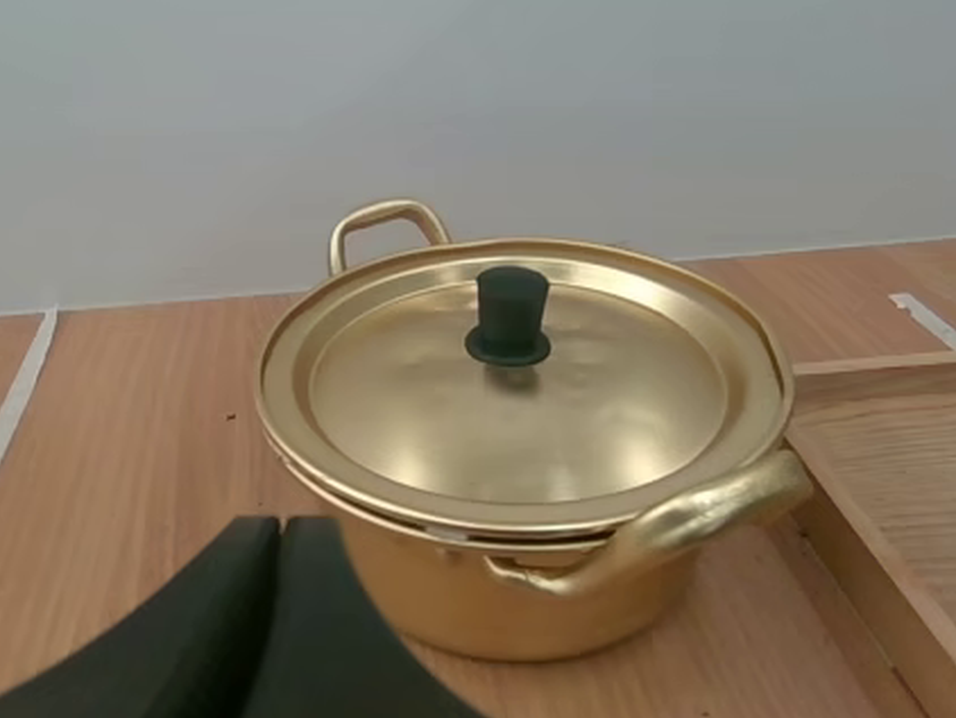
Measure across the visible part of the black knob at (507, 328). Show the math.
Actual span: about 3.1 cm
Edge pixels: (507, 266), (507, 365)
Apparent span = 365 - 266 = 99 px
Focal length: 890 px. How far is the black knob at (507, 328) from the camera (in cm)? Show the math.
Depth = focal length * actual span / apparent span = 890 * 3.1 / 99 = 27.9 cm
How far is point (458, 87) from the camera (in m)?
0.442
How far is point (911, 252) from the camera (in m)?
0.496
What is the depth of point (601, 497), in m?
0.226
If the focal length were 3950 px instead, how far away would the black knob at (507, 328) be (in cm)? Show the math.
Depth = focal length * actual span / apparent span = 3950 * 3.1 / 99 = 123.7 cm
